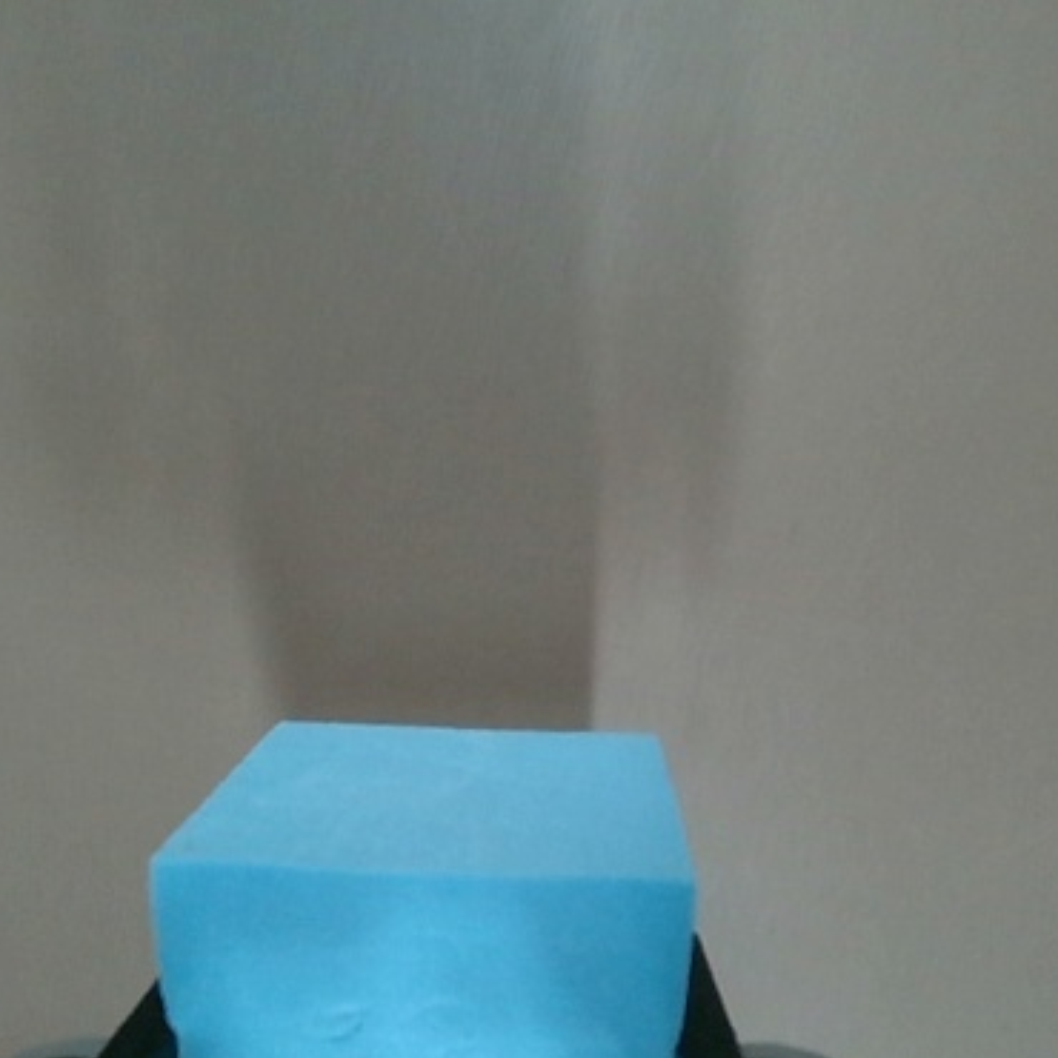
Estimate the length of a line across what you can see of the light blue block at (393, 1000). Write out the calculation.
Physical size ~ 5.8 cm
Edge pixels: (167, 1000), (681, 1000)
Apparent size = 681 - 167 = 514 px
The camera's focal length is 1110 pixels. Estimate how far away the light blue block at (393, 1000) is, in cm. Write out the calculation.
Distance = focal length * physical size / apparent size = 1110 * 5.8 / 514 = 12.5 cm
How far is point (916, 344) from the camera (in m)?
0.218
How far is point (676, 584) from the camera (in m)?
0.228
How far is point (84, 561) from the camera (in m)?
0.228
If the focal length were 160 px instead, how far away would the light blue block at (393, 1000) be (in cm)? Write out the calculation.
Distance = focal length * physical size / apparent size = 160 * 5.8 / 514 = 1.8 cm
